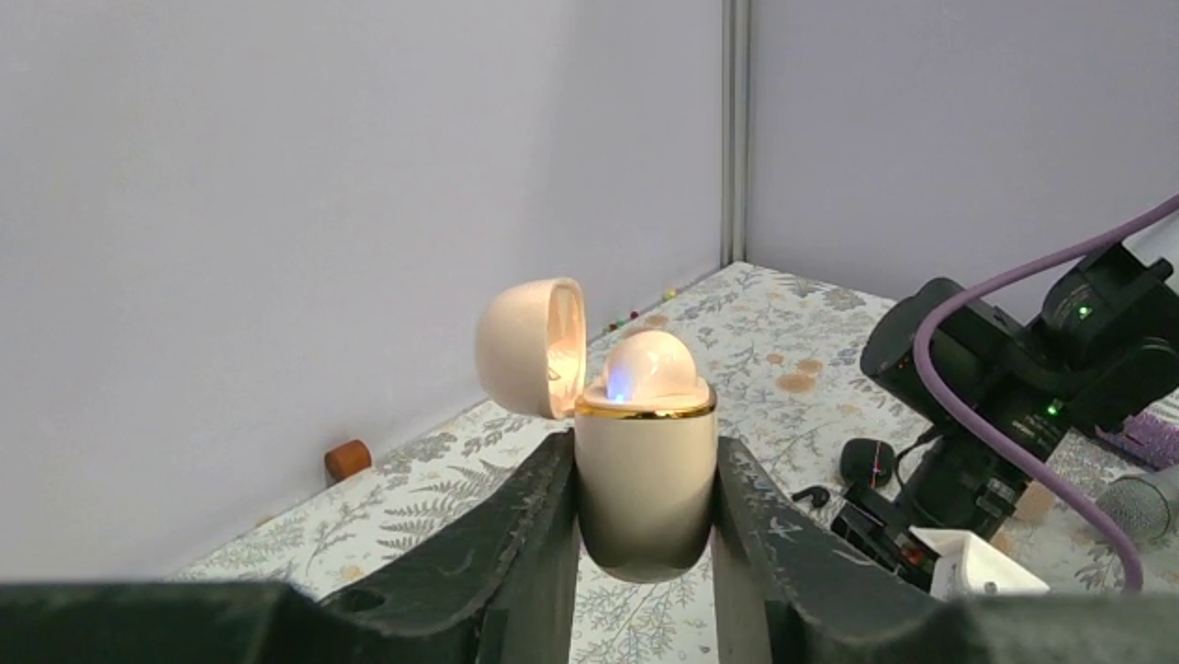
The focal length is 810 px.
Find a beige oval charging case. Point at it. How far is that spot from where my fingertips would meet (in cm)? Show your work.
Where the fingertips would meet: pixel (642, 454), depth ≈ 14.9 cm
Beige oval charging case: pixel (642, 442), depth ≈ 11.6 cm
Ahead = object depth - fingertip depth = 11.6 - 14.9 = -3.3 cm
Right of the fingertips ≈ 0.0 cm
Down from the fingertips ≈ -0.6 cm
Total distance = √(ahead² + right² + down²) = √((-3.3)² + 0.0² + (-0.6)²) = 3.4 cm
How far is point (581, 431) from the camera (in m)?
0.120
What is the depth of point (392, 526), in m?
0.646
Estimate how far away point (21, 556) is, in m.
0.535
